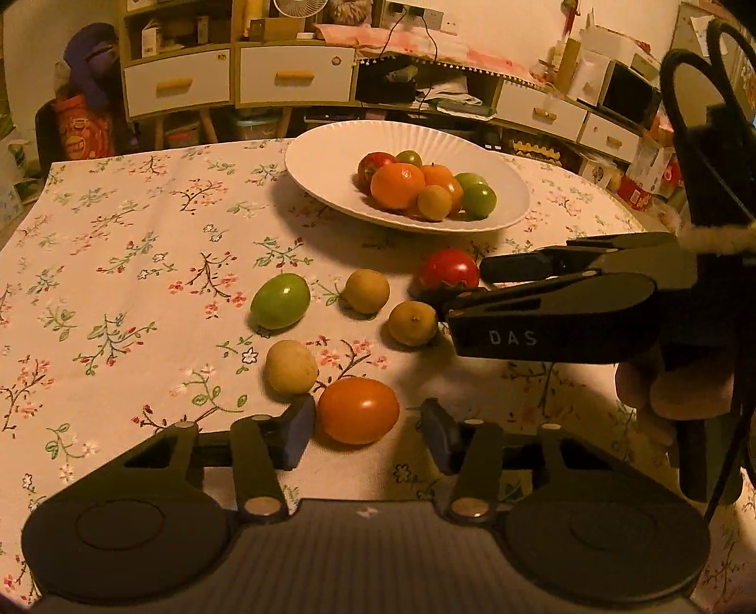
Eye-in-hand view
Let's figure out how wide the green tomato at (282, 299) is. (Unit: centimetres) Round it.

3

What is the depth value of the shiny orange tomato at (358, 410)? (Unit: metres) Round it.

0.15

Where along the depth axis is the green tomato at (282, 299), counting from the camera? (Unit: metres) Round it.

0.18

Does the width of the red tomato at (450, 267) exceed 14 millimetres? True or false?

True

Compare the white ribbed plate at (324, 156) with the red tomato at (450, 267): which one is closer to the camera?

red tomato

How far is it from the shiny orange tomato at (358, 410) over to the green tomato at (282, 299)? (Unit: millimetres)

76

